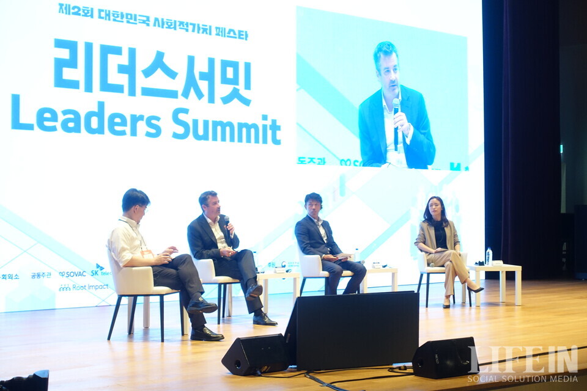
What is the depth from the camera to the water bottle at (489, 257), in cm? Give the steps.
Edge pixels: (488, 246), (488, 265)
Physical size parallel to the image plane: about 22.1 cm
Size in the image = 265 - 246 = 19 px
Focal length: about 1140 px
Distance = focal length * physical size / size in the image = 1140 * 22.1 / 19 = 1326.0 cm
